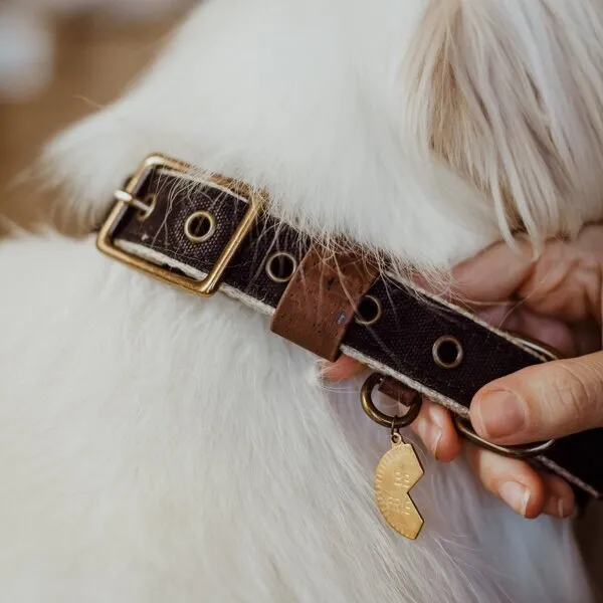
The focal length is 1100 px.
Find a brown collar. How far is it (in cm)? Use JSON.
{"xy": [323, 299], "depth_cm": 33.7}
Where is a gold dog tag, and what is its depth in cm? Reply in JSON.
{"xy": [398, 487], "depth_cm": 33.8}
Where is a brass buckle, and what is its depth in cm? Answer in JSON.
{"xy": [161, 271], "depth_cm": 34.6}
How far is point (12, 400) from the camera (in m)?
0.348
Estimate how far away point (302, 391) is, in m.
0.351
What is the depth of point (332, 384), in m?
0.354
